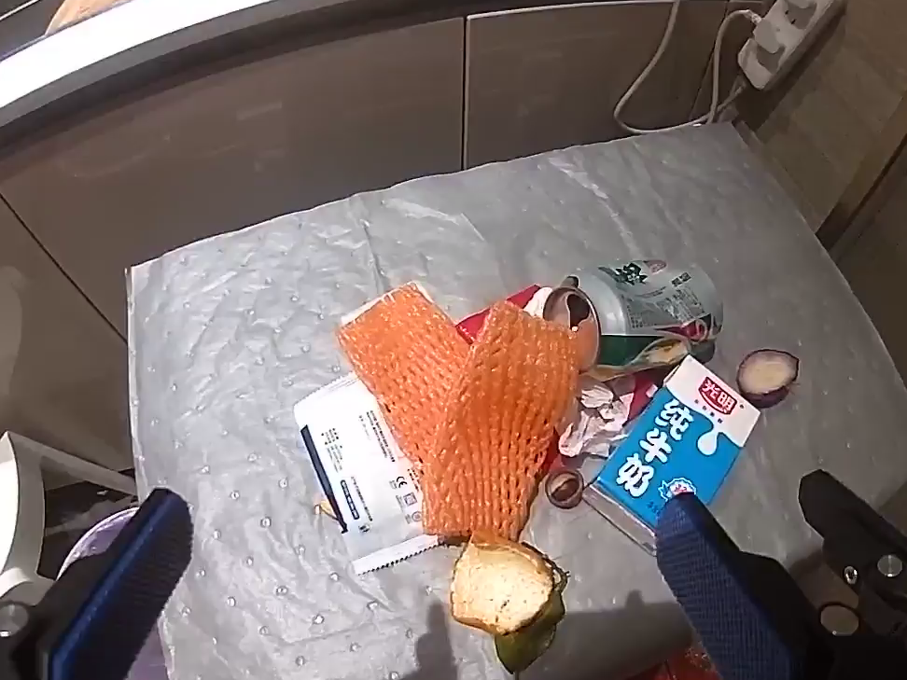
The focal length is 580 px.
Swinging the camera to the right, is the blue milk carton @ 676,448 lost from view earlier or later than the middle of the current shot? Later.
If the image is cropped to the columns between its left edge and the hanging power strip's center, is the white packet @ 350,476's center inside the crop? Yes.
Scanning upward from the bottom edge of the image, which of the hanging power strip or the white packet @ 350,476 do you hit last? The hanging power strip.
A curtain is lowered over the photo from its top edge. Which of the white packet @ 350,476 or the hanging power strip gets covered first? The hanging power strip.
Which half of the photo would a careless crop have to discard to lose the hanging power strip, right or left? Right.
